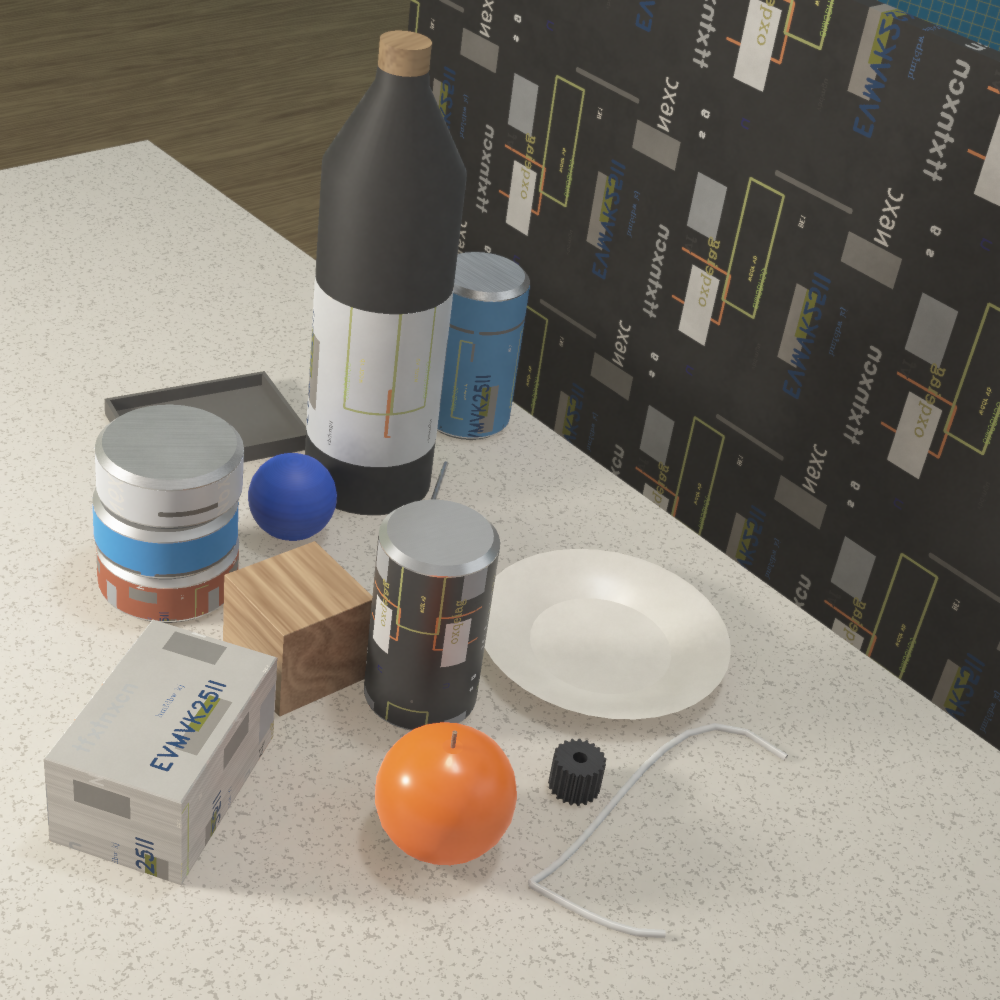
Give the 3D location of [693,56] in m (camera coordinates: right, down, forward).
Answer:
(0.168, -0.386, 1.357)

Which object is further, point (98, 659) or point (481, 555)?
point (98, 659)

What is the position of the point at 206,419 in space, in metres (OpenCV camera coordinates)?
(-0.175, -0.048, 0.930)

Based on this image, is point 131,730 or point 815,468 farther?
point 815,468

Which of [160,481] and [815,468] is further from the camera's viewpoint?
[815,468]

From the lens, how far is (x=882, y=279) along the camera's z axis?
1.282 metres

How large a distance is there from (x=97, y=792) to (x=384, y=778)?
14.1 centimetres

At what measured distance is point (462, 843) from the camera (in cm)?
77.9

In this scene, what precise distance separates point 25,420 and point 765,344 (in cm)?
65.5

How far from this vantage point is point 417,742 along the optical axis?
79.3 cm

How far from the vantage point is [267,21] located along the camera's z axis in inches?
151.37

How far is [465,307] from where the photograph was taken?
106.7 cm

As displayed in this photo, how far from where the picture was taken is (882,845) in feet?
2.829

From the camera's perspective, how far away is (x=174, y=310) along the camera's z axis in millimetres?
1231

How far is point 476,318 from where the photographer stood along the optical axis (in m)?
1.070

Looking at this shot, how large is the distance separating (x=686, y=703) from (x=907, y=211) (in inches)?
20.75

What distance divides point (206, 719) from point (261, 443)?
0.322 m

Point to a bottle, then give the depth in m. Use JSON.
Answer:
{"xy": [384, 286], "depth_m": 0.945}
